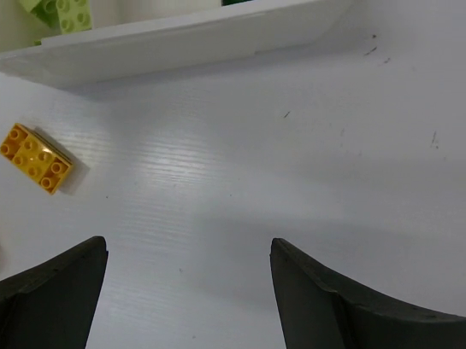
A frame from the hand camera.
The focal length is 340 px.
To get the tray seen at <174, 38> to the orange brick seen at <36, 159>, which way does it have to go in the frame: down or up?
down
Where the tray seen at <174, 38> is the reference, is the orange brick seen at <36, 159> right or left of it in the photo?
left
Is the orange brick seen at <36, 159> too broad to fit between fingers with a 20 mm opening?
yes
